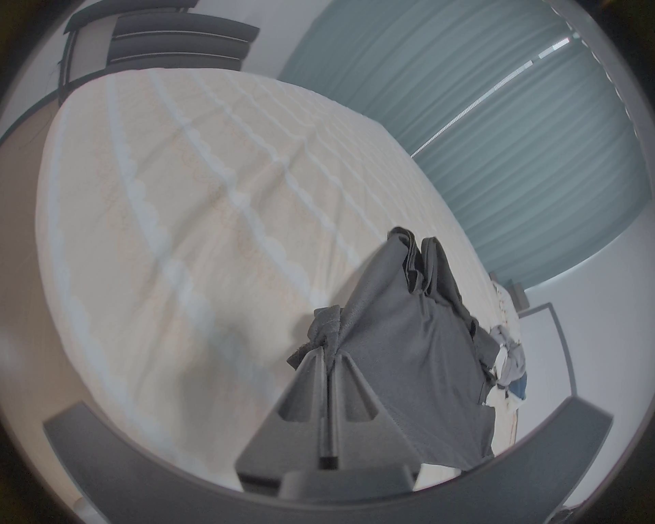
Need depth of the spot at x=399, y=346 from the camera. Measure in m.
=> Approx. 0.173 m.
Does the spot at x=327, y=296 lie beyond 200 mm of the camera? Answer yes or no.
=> No.
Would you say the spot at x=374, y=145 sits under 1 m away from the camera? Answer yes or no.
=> Yes.
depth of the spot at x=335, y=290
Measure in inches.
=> Approx. 6.4 in.
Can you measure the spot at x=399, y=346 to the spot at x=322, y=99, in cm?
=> Approx. 73.7 cm.
